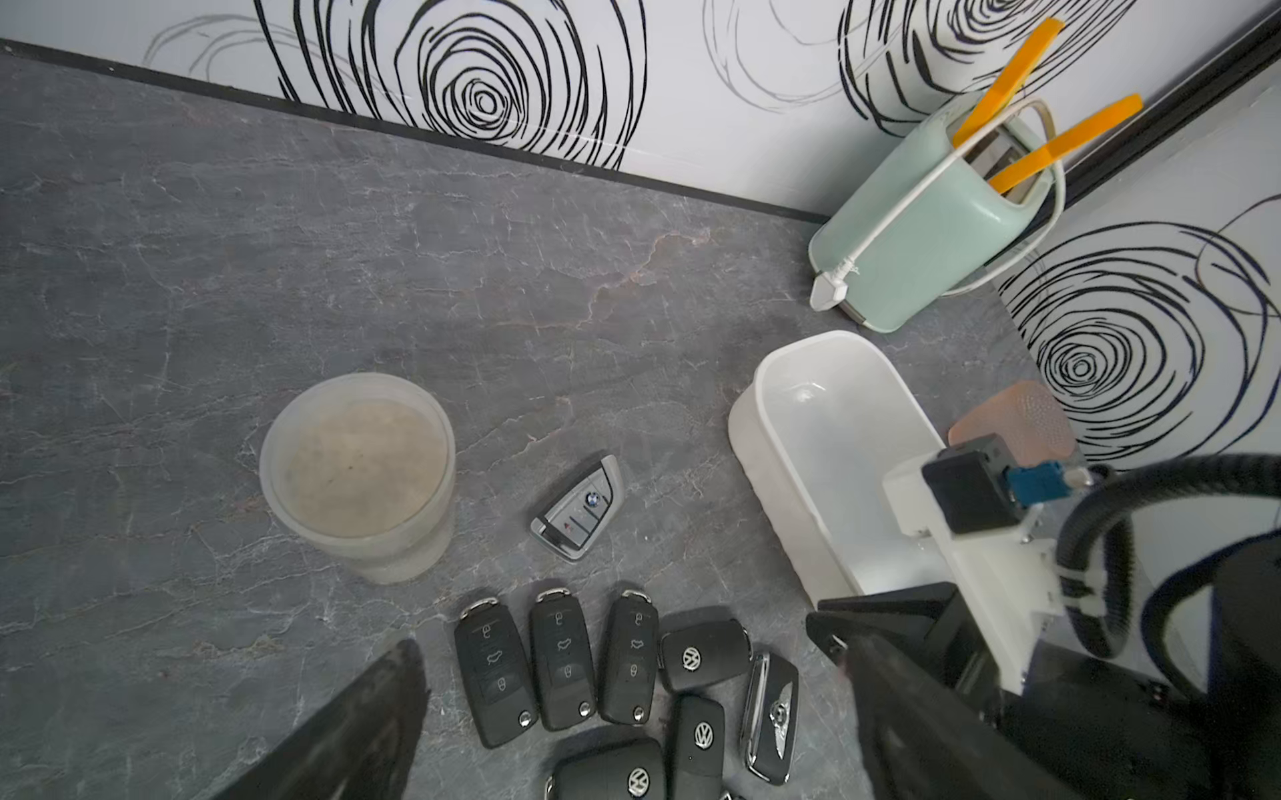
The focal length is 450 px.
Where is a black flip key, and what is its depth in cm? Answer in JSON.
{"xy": [700, 715], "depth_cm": 27.7}
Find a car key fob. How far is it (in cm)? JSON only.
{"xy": [487, 640], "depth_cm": 25.1}
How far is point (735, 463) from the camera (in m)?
0.377
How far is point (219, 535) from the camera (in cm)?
24.1
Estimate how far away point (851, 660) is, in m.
0.095
